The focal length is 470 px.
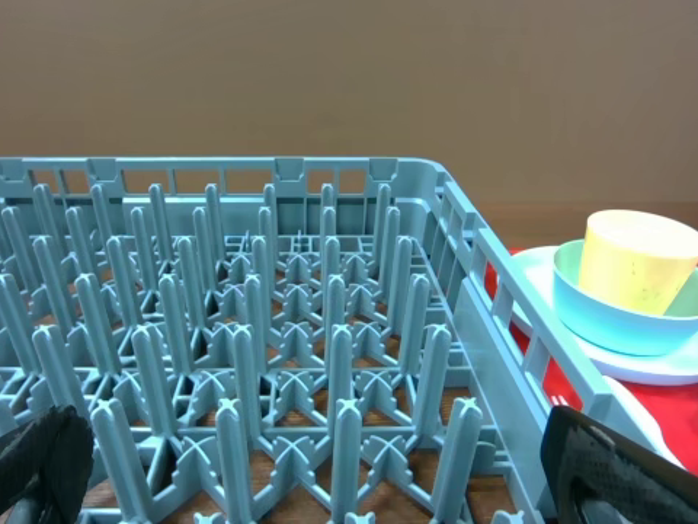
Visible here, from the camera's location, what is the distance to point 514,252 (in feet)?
1.726

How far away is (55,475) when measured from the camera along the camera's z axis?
0.080 metres

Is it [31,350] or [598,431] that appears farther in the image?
[31,350]

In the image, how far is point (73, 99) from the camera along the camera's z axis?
54.3cm

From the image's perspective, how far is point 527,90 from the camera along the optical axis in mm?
580

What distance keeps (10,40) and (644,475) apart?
67.3cm

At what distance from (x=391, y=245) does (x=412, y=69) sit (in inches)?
9.86

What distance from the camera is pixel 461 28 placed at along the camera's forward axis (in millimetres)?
539

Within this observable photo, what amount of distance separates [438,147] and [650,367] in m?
0.352

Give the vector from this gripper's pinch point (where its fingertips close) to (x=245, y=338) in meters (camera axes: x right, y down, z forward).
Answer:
(-0.047, 0.006, 0.148)

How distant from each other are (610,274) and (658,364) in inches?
2.92

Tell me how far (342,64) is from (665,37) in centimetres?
37.1

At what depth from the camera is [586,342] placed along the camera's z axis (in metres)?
0.376

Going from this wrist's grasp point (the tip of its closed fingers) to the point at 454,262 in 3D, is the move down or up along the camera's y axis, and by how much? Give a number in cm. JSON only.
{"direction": "up", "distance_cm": 3.3}

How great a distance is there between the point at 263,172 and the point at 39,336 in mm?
301

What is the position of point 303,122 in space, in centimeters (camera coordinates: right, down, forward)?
(-5.7, -17.1, 58.0)

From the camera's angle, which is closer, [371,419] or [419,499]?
[419,499]

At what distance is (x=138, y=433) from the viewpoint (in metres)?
0.280

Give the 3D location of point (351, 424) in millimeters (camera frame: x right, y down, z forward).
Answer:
(1, 70, 205)

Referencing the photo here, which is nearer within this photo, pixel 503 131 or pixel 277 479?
pixel 277 479

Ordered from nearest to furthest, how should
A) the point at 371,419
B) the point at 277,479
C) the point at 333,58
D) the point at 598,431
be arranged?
the point at 598,431, the point at 277,479, the point at 371,419, the point at 333,58

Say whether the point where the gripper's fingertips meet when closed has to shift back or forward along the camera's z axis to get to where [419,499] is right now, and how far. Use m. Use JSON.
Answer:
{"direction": "forward", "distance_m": 0.163}

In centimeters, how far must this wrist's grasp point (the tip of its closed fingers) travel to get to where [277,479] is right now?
18.1

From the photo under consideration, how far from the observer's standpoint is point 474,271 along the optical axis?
353 mm

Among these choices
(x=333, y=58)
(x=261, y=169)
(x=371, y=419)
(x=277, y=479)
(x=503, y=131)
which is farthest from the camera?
(x=503, y=131)

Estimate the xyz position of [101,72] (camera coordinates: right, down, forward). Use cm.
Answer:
(-29.0, -22.2, 53.1)

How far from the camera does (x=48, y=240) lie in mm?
335
